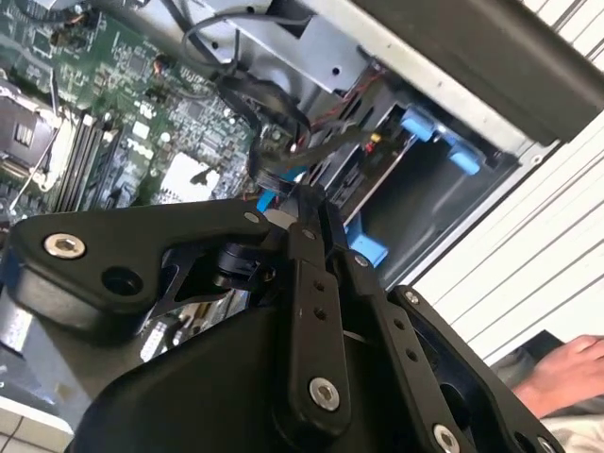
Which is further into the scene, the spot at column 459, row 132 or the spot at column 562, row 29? spot at column 562, row 29
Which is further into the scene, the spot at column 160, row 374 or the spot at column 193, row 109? spot at column 193, row 109
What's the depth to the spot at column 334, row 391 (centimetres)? 6.7
